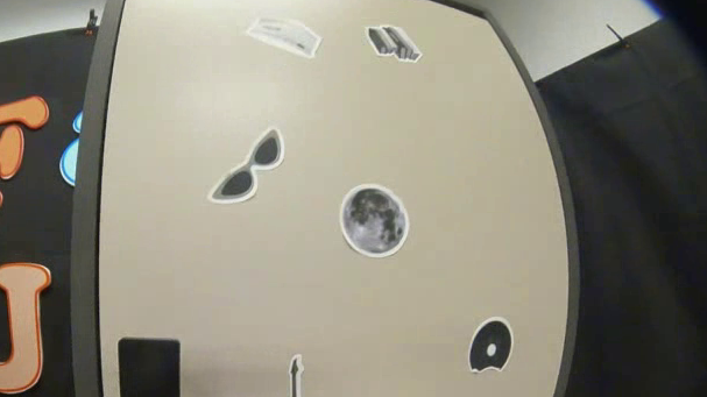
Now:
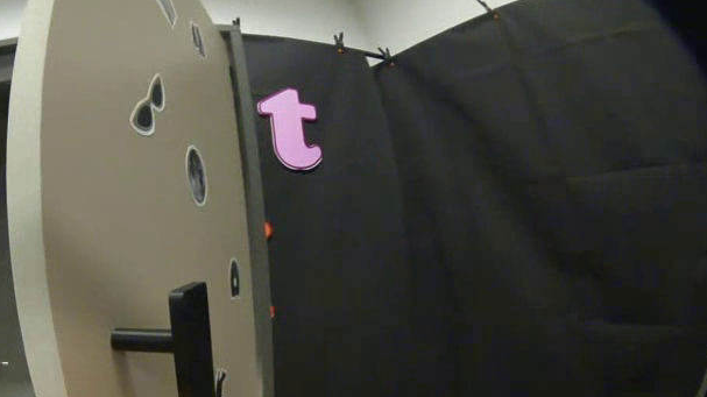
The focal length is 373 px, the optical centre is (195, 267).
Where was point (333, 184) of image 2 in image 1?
hidden
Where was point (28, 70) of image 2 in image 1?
moved
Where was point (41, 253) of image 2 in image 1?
moved
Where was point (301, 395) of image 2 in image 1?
out of view
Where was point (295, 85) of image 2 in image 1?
hidden
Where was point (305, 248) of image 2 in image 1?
hidden
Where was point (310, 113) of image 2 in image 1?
hidden
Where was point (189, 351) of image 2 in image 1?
moved
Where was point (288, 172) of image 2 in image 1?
hidden
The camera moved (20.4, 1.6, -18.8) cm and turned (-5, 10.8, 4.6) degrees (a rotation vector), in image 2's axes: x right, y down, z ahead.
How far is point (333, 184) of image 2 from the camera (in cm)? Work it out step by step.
In image 1: hidden, so can't triangulate
Depth by eye ≈ 102.0 cm
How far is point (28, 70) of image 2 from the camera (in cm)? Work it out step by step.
In image 1: it moved, so can't triangulate
Depth by eye ≈ 11.1 cm
